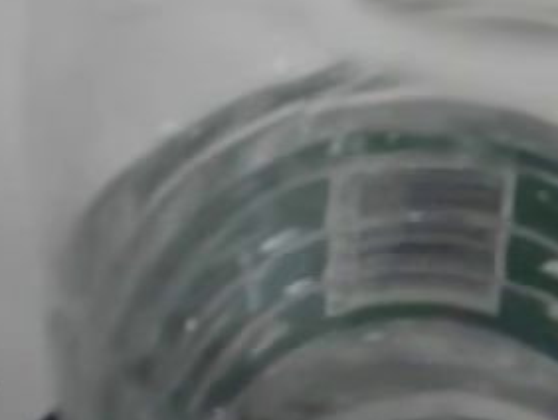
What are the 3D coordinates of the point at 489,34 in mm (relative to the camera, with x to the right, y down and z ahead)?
(64, -53, 287)

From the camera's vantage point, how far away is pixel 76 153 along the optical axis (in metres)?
0.24

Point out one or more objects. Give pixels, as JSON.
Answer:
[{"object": "dark green label band", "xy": [537, 228]}]

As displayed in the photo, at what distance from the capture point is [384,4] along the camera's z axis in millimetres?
299

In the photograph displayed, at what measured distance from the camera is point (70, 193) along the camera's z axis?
0.23 m

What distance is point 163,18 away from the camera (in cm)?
28.6

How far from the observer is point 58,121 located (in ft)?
0.81

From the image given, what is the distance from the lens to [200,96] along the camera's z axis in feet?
0.84

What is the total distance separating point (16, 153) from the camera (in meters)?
0.23

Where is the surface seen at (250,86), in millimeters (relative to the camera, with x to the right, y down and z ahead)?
(-8, -33, 261)

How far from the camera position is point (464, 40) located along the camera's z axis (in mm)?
285
